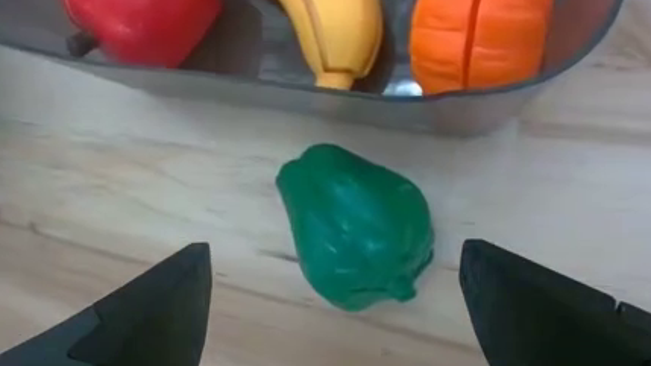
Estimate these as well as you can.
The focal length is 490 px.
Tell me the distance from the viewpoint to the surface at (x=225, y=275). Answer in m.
Roughly 0.202 m
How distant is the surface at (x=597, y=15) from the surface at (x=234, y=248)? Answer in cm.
Roughly 14.9 cm
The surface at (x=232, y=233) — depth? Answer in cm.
Roughly 20.4 cm
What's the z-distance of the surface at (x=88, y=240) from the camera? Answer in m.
Roughly 0.223 m
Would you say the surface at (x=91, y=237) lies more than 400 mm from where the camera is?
No
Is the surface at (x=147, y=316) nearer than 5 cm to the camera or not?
No
